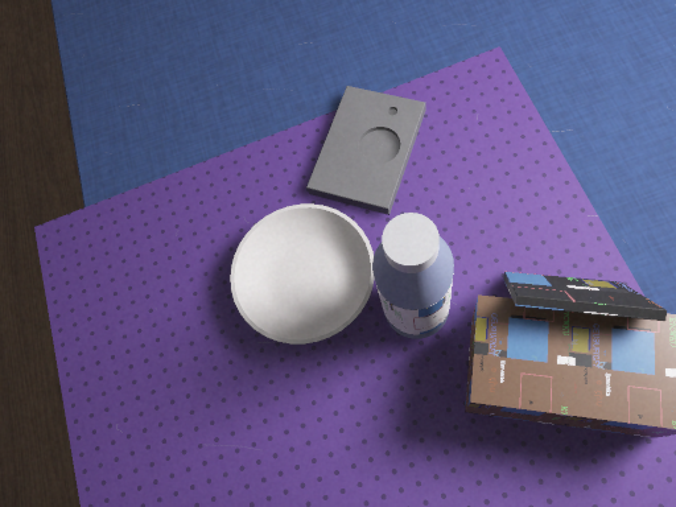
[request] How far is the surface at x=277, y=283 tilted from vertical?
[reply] roughly 90°
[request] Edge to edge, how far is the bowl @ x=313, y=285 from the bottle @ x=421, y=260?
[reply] roughly 0.8 centimetres
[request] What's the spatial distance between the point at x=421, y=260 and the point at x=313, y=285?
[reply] roughly 16.1 centimetres
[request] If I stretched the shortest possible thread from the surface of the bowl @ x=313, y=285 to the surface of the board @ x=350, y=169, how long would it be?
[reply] roughly 1.9 centimetres
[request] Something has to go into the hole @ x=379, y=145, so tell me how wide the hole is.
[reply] roughly 3.4 centimetres
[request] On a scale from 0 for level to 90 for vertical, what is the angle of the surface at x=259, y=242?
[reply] roughly 49°
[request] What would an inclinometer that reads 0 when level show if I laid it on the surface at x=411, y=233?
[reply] roughly 0°
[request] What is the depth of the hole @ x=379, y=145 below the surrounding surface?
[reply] roughly 0.5 centimetres
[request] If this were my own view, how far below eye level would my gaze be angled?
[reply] roughly 68°
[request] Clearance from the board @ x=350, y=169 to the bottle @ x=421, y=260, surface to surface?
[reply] roughly 5.4 centimetres
